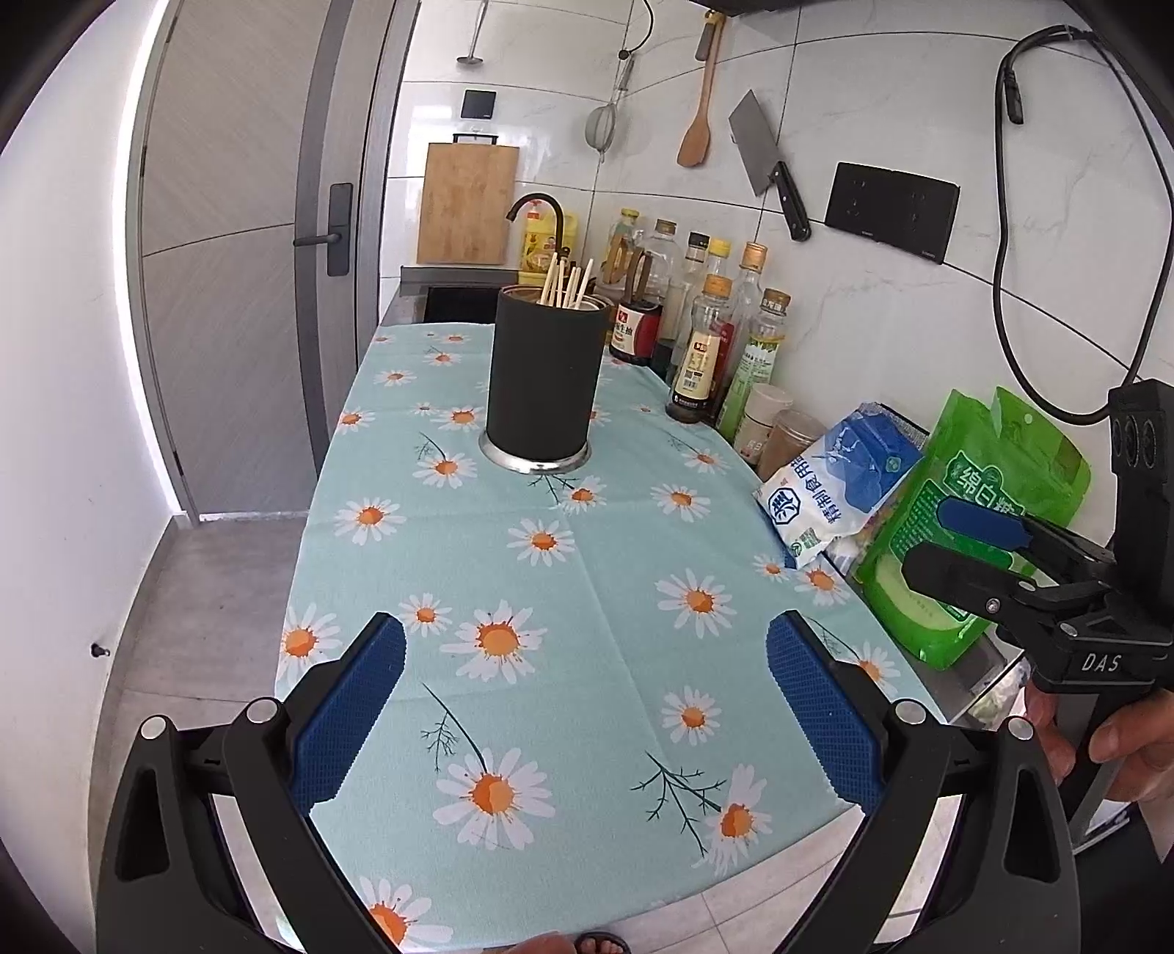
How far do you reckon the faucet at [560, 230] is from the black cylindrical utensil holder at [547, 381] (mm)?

868 mm

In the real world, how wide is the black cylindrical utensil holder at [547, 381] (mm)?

99 mm

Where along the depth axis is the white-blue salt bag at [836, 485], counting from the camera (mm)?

399 mm

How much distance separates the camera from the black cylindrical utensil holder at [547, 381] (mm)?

397 mm

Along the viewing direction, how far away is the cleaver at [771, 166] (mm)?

467 mm

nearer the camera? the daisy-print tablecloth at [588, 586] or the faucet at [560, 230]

the daisy-print tablecloth

